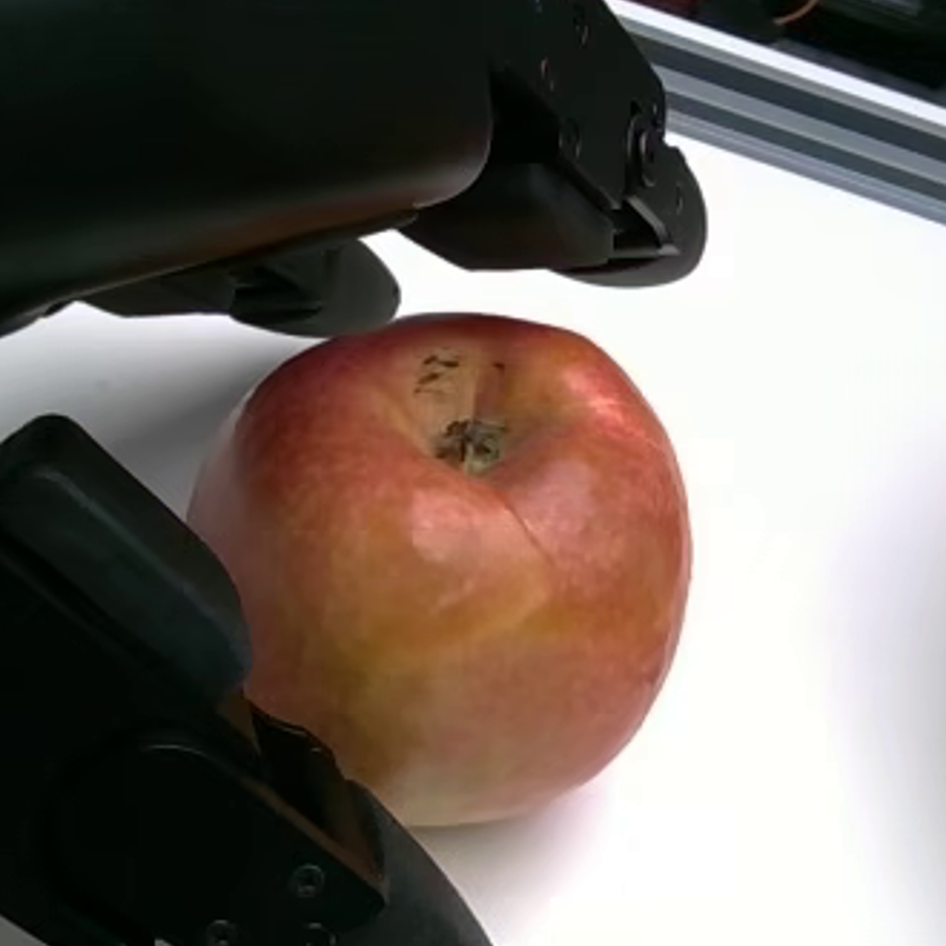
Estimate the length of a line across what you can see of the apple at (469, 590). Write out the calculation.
True span ≈ 6.5 cm
Edges: (378, 331), (545, 807)
Span in pixels = sqrt((545 - 378)^2 + (807 - 331)^2) = 504 px
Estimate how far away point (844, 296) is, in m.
0.322
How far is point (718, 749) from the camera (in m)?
0.189
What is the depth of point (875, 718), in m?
0.203
